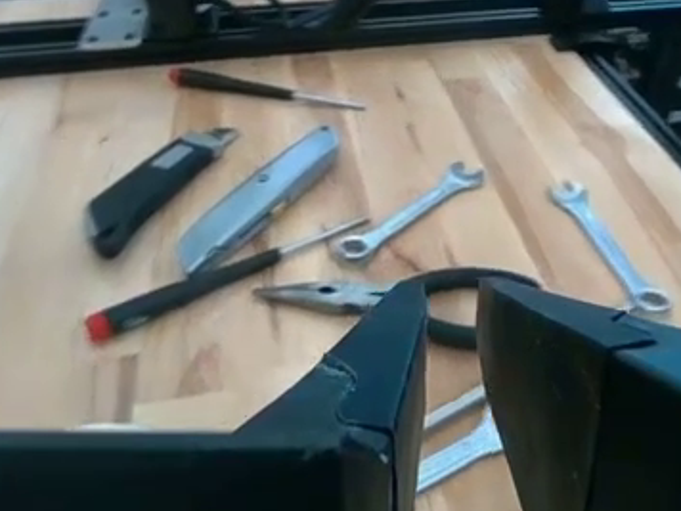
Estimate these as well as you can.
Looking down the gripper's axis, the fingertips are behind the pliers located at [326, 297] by 20.3 cm.
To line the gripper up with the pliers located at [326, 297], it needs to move 5.4 cm left.
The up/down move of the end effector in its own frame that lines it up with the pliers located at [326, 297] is 10.9 cm down.
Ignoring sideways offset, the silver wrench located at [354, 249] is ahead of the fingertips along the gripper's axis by 25.0 cm.
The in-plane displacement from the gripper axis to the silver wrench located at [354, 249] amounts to 4.2 cm left and 10.2 cm down.
